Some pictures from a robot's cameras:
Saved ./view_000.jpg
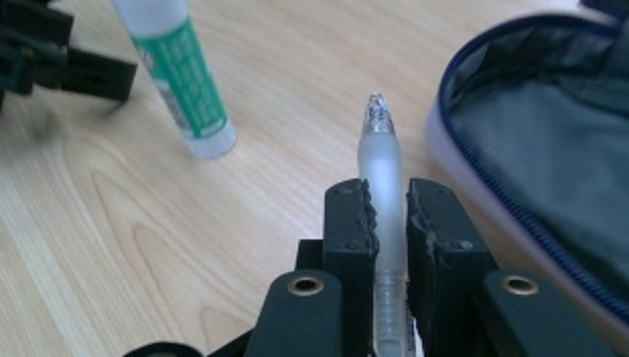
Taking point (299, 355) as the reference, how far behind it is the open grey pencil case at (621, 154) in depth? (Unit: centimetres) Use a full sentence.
In this image, the open grey pencil case at (621, 154) is behind point (299, 355) by roughly 12.5 centimeters.
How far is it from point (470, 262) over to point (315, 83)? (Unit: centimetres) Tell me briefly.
The Euclidean distance from point (470, 262) to point (315, 83) measures 19.9 centimeters.
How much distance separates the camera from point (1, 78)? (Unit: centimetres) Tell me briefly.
The depth at point (1, 78) is 20.8 centimeters.
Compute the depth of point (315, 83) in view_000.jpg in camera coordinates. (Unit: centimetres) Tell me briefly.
Point (315, 83) in view_000.jpg is at a depth of 25.9 centimeters.
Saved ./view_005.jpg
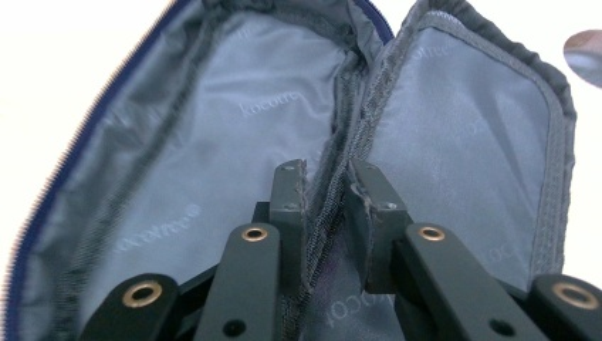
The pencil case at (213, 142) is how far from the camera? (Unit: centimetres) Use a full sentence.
Along the camera's viewing axis, the pencil case at (213, 142) is 16.4 centimeters out.
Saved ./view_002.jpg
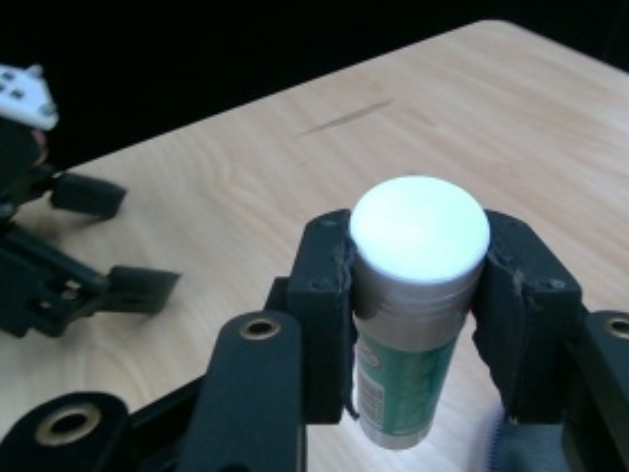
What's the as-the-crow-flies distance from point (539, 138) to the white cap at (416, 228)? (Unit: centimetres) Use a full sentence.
The distance separating point (539, 138) and the white cap at (416, 228) is roughly 31.9 centimeters.
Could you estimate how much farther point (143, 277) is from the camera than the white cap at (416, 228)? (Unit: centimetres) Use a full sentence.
How much farther point (143, 277) is than the white cap at (416, 228) from the camera: 17.5 centimeters.
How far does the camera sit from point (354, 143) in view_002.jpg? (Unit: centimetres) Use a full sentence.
The picture puts point (354, 143) in view_002.jpg at a depth of 37.6 centimeters.
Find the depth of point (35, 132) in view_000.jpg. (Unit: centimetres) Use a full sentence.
From the lens, point (35, 132) in view_000.jpg is about 26.9 centimeters away.
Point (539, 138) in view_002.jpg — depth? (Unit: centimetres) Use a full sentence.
From the lens, point (539, 138) in view_002.jpg is about 35.5 centimeters away.
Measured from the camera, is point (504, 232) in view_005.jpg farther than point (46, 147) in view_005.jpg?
No.
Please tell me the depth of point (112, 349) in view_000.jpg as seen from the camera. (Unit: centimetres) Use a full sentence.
The picture puts point (112, 349) in view_000.jpg at a depth of 17.3 centimeters.
